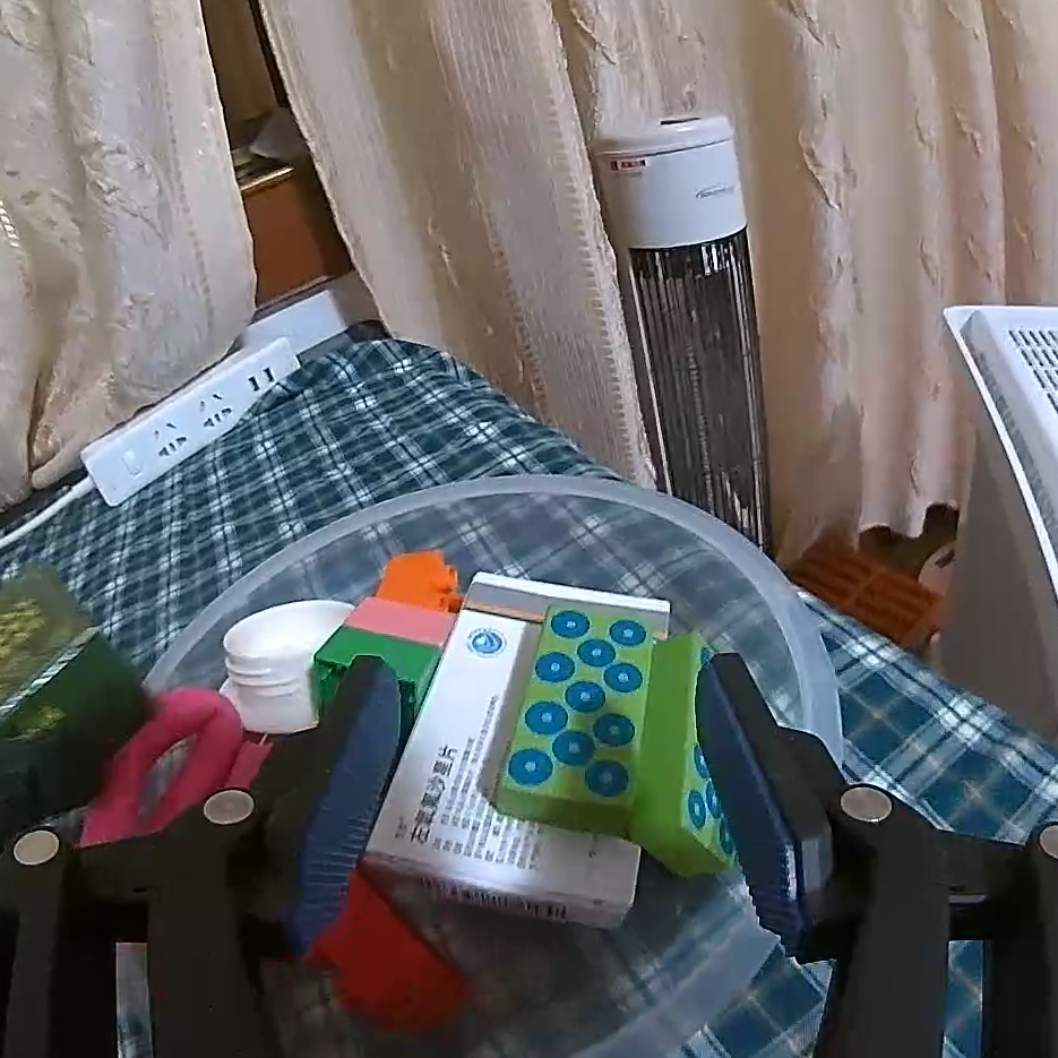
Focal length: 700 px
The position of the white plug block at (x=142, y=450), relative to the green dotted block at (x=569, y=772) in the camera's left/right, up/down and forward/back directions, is 30.2 cm to the left, 9.2 cm up and 29.6 cm forward.
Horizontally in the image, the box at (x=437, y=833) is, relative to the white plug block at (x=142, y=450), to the right.
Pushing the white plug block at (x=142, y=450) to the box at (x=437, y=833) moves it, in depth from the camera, closer
